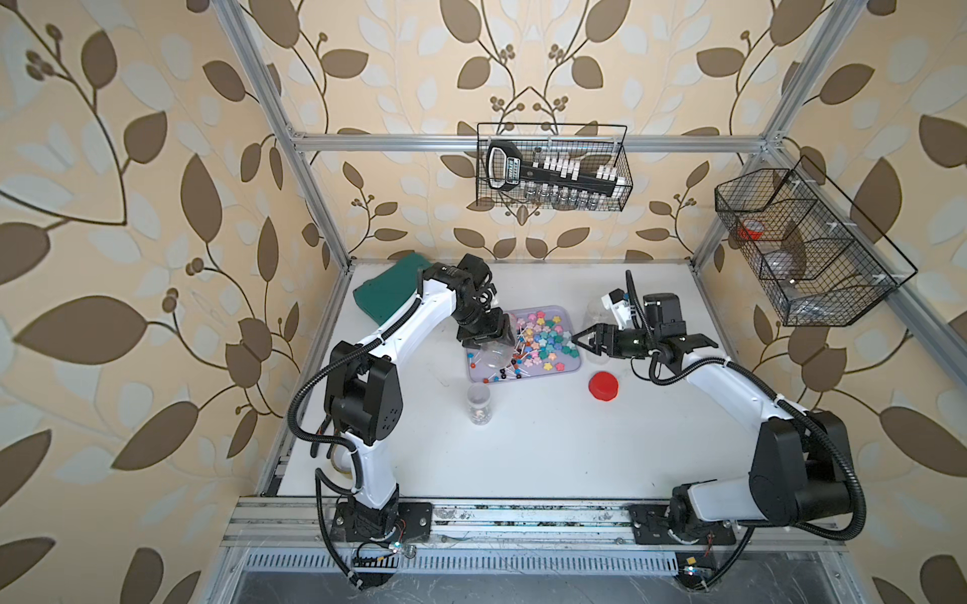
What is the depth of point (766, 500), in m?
0.46
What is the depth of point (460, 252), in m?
1.23
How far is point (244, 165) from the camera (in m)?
0.79
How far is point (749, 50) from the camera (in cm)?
79.0
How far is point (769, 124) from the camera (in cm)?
89.8
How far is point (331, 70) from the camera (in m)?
0.83
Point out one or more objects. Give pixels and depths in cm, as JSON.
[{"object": "open clear jar of candies", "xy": [479, 396], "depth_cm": 84.6}, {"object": "red lidded jar in basket", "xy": [753, 231], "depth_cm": 82.3}, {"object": "black socket set holder", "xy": [560, 180], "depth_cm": 84.6}]
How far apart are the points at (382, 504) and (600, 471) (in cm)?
46.6
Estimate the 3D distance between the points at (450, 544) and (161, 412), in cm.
55.7
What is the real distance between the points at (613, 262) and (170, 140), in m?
1.15
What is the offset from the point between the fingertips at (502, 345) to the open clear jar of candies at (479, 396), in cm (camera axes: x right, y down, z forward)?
-5.3, 11.5, -0.6
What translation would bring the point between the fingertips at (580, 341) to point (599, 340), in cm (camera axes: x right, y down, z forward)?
1.7, -1.3, -9.4
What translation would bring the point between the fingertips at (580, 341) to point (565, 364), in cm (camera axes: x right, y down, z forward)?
-1.2, 7.6, 12.7
